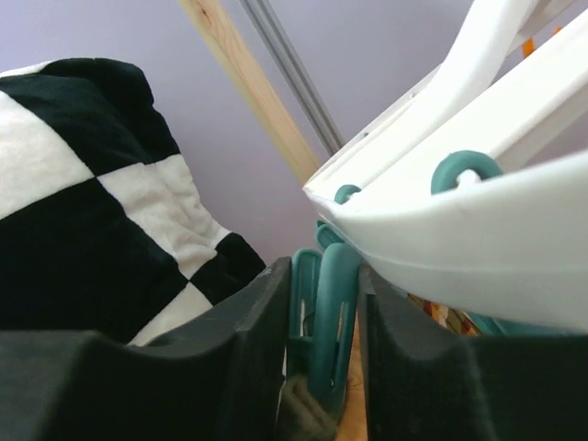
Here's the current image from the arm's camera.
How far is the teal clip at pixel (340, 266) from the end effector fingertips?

0.6in

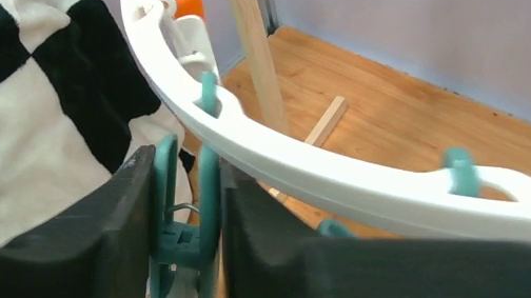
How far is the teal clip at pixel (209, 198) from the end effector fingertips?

1.3in

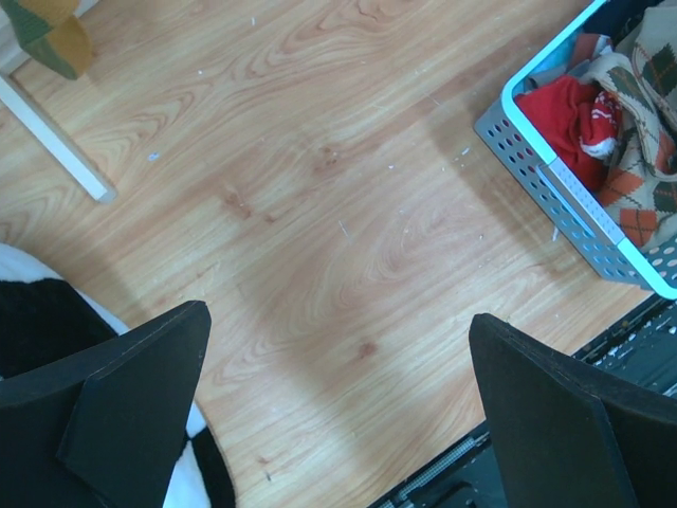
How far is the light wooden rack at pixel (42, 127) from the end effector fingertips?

13.2in

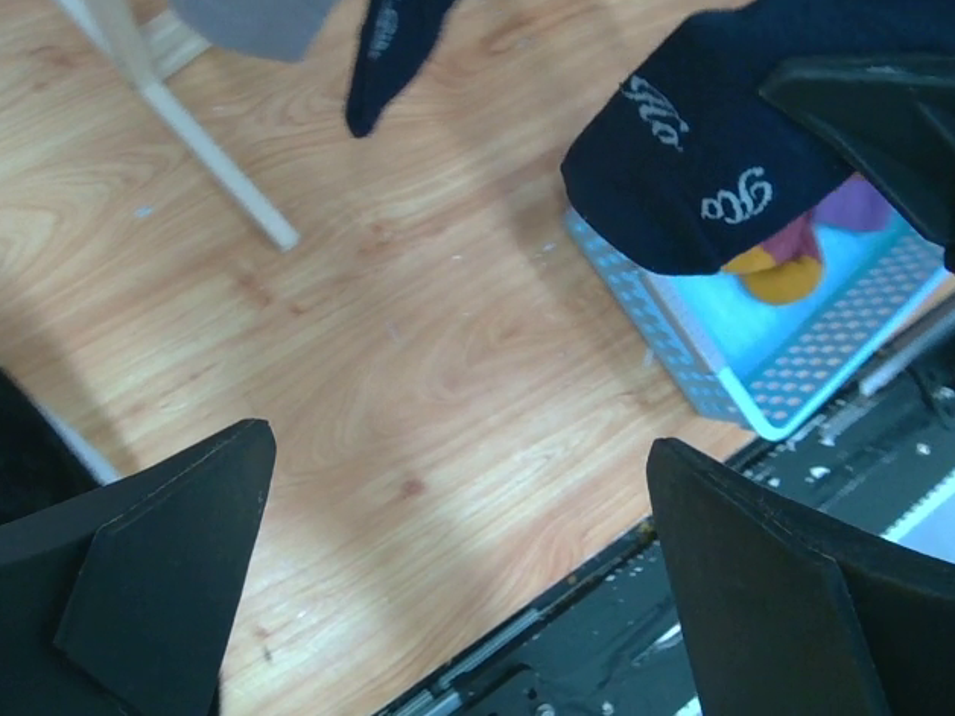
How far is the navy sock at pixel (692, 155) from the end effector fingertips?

5.2in

